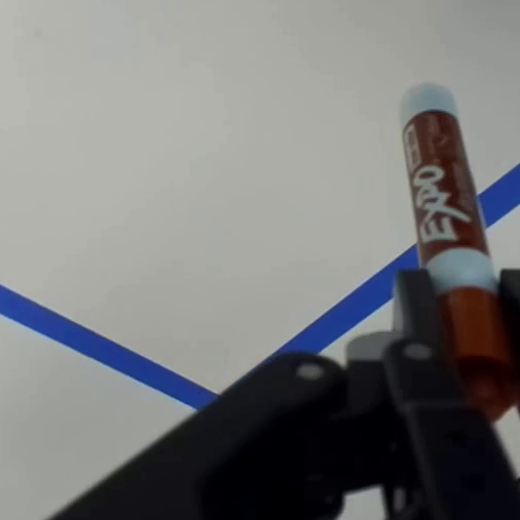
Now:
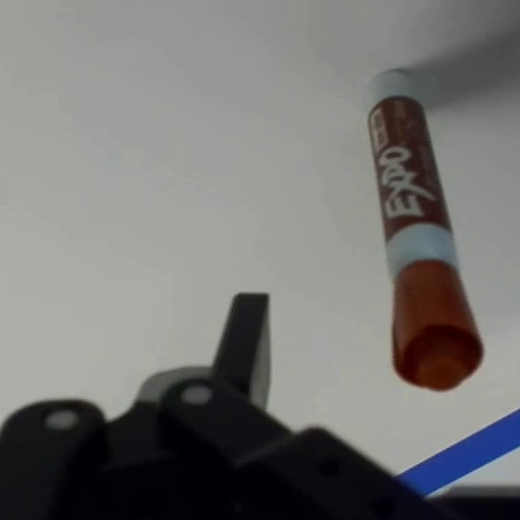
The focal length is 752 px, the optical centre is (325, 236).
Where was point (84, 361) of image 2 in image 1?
[133, 176]
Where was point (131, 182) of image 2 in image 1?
[152, 19]
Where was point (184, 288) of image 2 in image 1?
[200, 107]
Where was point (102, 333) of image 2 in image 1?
[143, 150]
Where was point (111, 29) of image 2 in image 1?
out of view
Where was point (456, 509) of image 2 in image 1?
on the gripper
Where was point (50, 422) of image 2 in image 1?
on the gripper
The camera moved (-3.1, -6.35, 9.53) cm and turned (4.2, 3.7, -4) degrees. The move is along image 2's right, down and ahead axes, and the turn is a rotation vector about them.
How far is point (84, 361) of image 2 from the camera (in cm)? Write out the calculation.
Match in image 1: (133, 176)
Lens distortion: small
With the camera's turn undone = (133, 176) rotated by (-4.2, -3.7, 4) degrees = (84, 215)
Disparity in y = 215 - 361 = -146 px
Pixels from centre = 215 - 236 = -21 px
Depth = (focal length · move down - pixels from centre · move ahead) / disparity = (752 · (-6.35) - (-21) · 9.53) / (-146) = (-4775.2 - (-200.13)) / (-146) = -4575.07 / (-146) = 31.3 cm
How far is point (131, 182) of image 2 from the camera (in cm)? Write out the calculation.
Match in image 1: (152, 19)
Lens distortion: small
With the camera's turn undone = (152, 19) rotated by (-4.2, -3.7, 4) degrees = (118, 61)
Disparity in y = 61 - 182 = -121 px
Pixels from centre = 61 - 236 = -175 px
Depth = (focal length · move down - pixels from centre · move ahead) / disparity = (752 · (-6.35) - (-175) · 9.53) / (-121) = (-4775.2 - (-1667.75)) / (-121) = -3107.45 / (-121) = 25.7 cm
